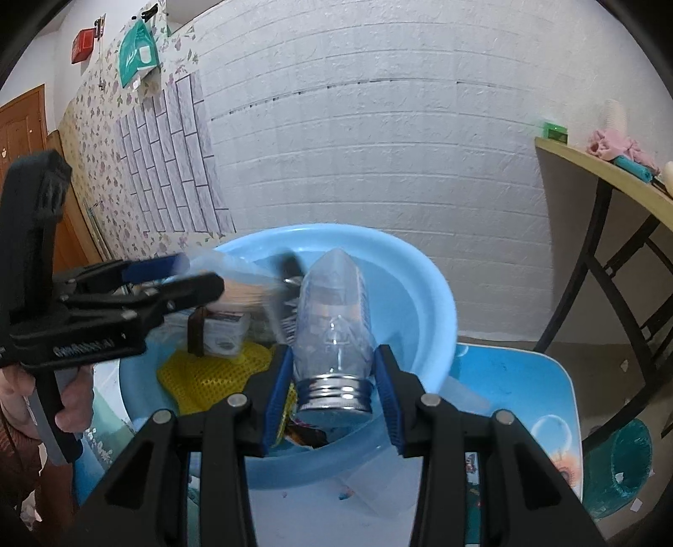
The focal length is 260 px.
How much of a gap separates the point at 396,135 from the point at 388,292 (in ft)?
1.51

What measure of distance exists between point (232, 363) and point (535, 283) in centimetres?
79.7

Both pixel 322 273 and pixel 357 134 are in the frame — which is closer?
pixel 322 273

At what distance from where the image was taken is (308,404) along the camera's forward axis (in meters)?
0.10

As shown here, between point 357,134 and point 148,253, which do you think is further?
point 148,253

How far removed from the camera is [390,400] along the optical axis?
8.2 centimetres

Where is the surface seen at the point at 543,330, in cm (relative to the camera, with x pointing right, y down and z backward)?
(73.0, 16.3, -66.9)

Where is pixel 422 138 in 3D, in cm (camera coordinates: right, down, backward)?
(20.0, -33.0, -49.6)

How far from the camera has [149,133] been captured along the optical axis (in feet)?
2.20

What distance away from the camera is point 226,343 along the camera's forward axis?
0.508ft

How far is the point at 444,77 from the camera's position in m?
0.39

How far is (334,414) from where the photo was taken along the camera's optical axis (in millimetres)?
95

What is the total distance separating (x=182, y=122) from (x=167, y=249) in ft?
2.07

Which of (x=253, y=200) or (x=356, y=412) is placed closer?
(x=356, y=412)

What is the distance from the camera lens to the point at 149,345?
16.0cm

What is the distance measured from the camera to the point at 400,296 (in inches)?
8.25

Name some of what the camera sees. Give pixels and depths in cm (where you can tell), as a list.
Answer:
- clear bottle (332,320)
- blue basin (438,295): 15.9 cm

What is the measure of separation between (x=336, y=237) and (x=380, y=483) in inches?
8.87
